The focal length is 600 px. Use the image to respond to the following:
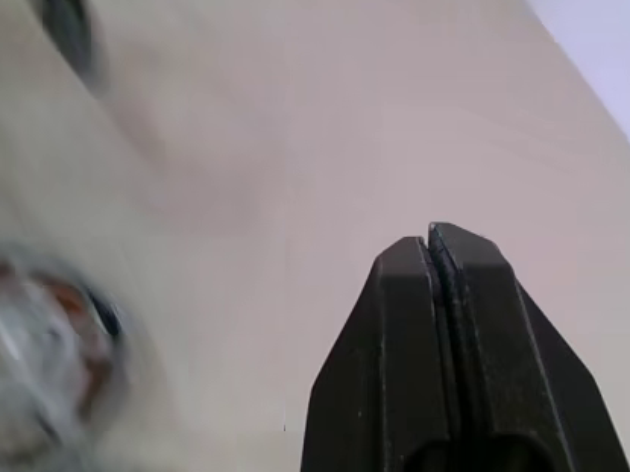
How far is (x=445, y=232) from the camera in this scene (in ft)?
0.29

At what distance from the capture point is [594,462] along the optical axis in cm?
5.7

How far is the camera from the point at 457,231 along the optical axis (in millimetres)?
89

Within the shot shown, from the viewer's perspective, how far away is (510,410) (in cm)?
5.9

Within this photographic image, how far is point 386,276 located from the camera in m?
0.08

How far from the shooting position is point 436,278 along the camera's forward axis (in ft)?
0.26

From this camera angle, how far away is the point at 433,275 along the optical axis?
8.1 cm

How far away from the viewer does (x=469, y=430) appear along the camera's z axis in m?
0.06
